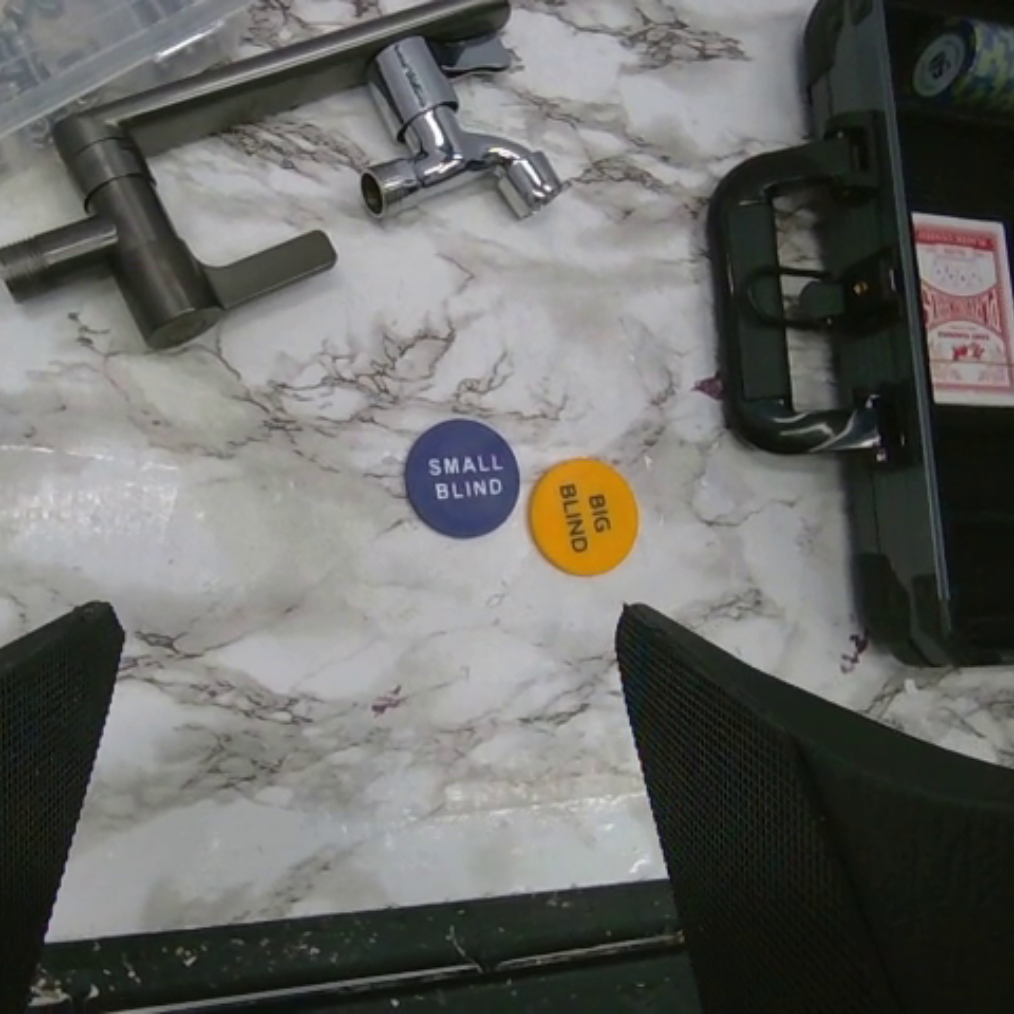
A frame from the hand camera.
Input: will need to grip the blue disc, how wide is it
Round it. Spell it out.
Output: two inches
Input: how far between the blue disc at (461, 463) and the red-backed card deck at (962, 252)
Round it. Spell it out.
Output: ten inches
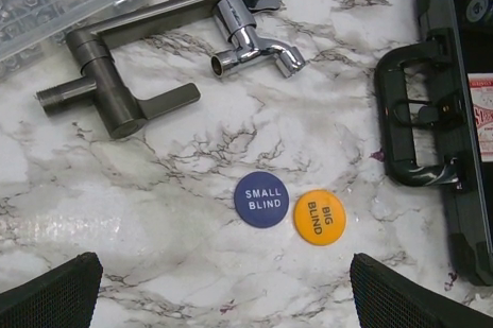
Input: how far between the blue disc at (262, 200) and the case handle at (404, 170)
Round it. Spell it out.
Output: five inches
